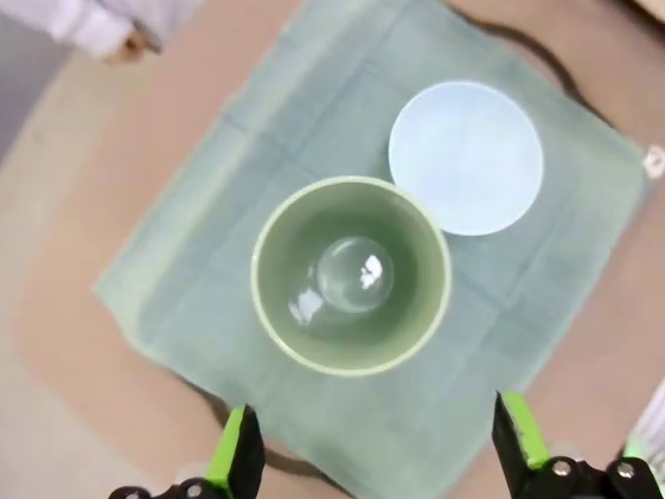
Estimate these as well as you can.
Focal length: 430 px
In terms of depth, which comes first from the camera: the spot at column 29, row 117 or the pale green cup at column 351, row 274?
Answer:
Pretty sure it's the pale green cup at column 351, row 274.
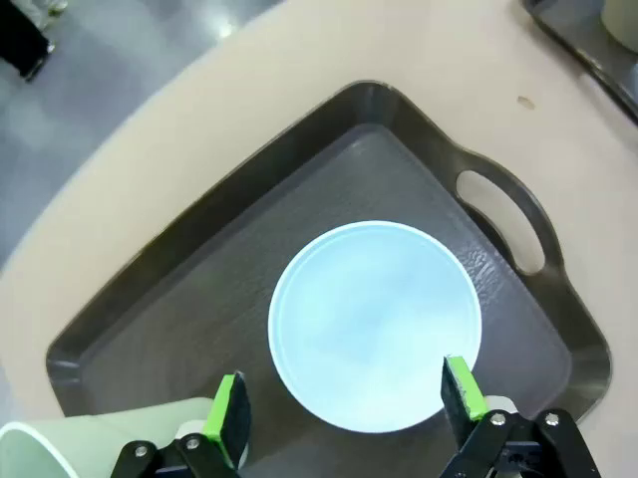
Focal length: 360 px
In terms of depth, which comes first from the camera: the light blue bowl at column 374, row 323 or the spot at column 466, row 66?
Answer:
Pretty sure it's the light blue bowl at column 374, row 323.
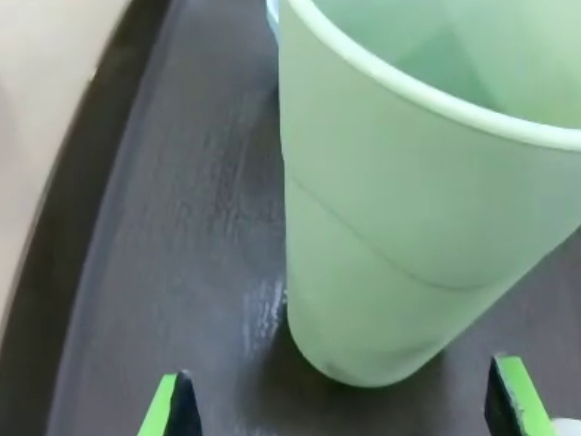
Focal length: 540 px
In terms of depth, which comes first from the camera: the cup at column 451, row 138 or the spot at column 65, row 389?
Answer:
Pretty sure it's the cup at column 451, row 138.
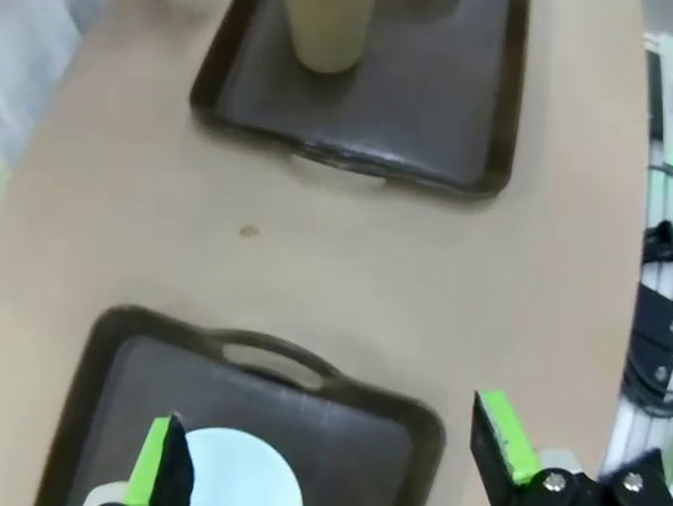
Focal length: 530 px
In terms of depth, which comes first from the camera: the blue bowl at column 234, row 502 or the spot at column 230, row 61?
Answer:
Pretty sure it's the blue bowl at column 234, row 502.
